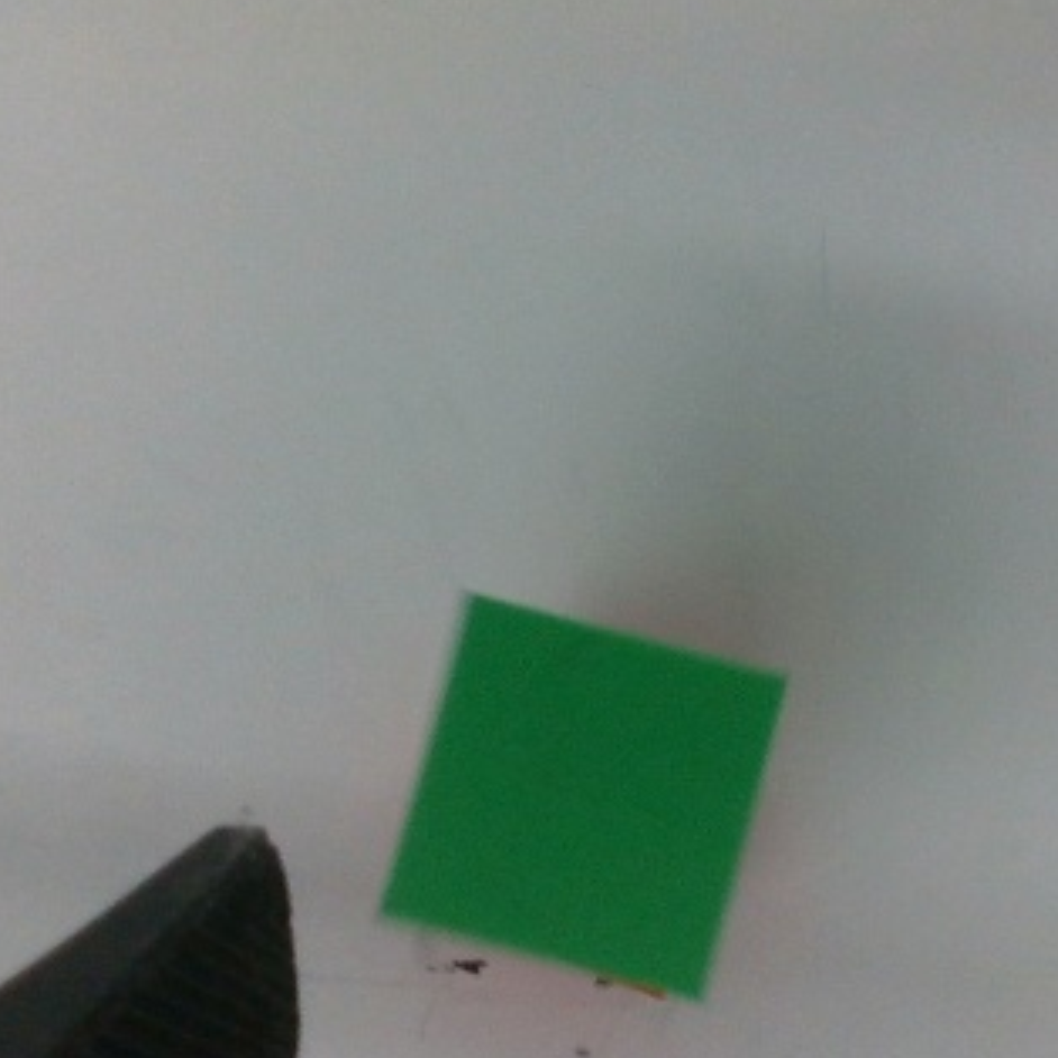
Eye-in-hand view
- What would you say the width of the green cube is? (in millimeters) Return JSON.
- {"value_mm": 44}
- The green cube is how far from the camera? (in millimeters) Return JSON.
- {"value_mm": 201}
